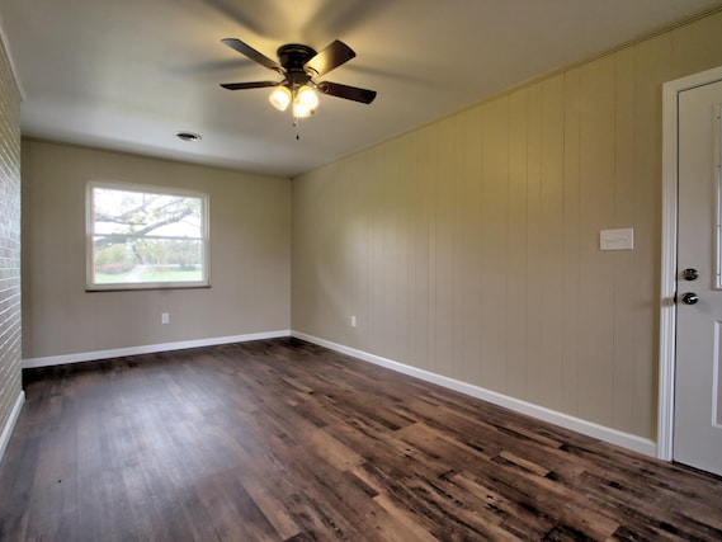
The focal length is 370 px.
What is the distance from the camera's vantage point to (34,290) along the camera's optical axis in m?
4.05

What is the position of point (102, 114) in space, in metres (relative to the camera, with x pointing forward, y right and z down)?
(3.33, -2.28, -1.38)

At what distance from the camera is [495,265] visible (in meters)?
2.94

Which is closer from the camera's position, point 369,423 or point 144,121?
point 369,423

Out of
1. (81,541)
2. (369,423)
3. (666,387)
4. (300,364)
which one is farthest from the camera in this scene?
(300,364)

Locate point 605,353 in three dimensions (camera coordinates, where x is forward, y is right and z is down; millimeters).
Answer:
(2339, 1540, 519)

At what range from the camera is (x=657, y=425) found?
6.94 feet

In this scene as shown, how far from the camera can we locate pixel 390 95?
292cm

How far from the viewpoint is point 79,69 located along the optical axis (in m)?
2.55

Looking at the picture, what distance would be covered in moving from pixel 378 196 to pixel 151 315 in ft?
10.4

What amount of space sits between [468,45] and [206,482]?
2.85 metres

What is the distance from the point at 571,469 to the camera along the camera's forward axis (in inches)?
79.7

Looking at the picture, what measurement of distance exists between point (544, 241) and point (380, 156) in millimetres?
2079

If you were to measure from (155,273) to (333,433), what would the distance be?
3454mm

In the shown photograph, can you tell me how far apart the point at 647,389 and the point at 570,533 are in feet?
3.57

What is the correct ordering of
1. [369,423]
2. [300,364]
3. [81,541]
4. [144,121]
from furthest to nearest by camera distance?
[300,364], [144,121], [369,423], [81,541]

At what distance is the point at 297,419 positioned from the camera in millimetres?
2717

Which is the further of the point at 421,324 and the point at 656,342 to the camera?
the point at 421,324

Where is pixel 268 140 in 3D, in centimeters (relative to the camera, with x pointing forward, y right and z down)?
(398, -98, -138)

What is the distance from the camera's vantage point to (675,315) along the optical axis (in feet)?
6.74

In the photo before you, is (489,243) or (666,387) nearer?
(666,387)

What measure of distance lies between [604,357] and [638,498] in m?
0.81

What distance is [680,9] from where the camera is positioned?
190cm
